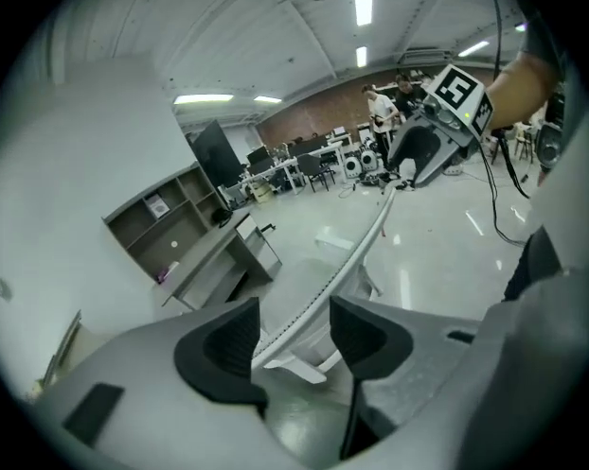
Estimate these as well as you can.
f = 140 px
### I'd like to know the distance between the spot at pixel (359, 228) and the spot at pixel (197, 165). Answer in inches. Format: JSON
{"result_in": 67.3}

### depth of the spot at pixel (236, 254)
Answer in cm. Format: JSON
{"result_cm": 131.9}

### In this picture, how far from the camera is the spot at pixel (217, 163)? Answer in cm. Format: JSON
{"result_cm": 149.0}

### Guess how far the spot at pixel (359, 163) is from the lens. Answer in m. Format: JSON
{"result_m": 2.448}

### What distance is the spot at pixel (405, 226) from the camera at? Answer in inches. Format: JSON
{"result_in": 46.4}

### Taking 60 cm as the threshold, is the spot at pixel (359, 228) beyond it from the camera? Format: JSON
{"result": true}

